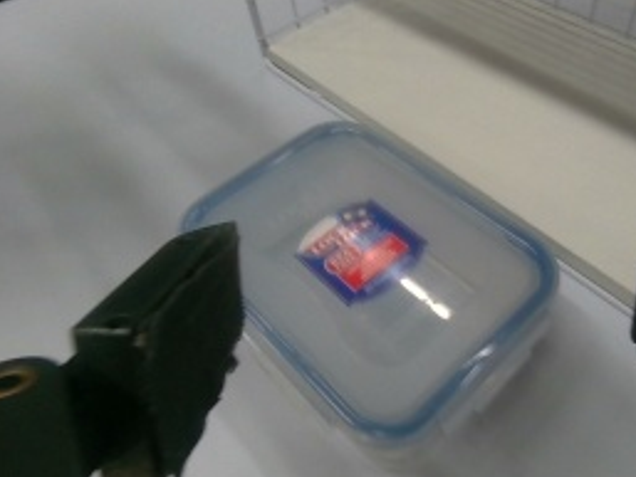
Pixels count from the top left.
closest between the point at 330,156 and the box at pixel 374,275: the box at pixel 374,275
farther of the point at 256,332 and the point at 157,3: the point at 157,3
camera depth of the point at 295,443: 0.20 m
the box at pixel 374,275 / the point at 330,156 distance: 0.06 m
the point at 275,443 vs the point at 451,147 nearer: the point at 275,443
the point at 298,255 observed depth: 0.19 m
